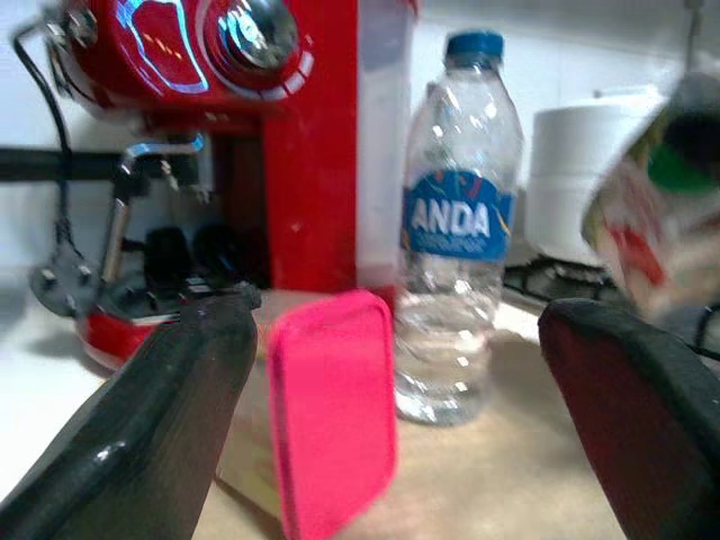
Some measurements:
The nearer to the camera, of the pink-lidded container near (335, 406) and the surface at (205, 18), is the pink-lidded container near (335, 406).
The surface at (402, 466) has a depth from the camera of 21.4 cm.
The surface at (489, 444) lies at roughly 23.2 cm from the camera.
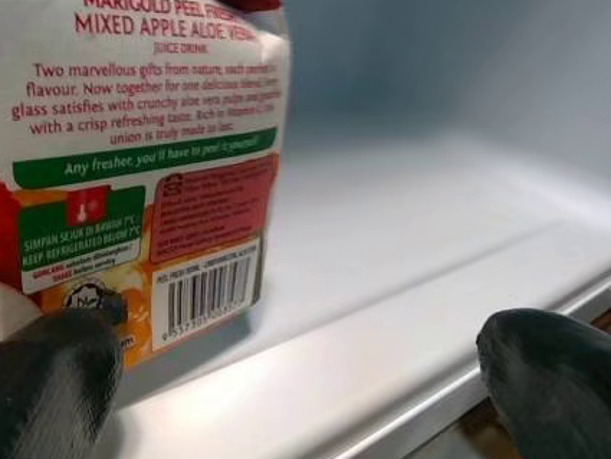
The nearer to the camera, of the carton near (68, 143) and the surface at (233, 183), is the carton near (68, 143).
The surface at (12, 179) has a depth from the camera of 9.1 cm.
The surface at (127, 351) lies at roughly 11.7 cm from the camera.
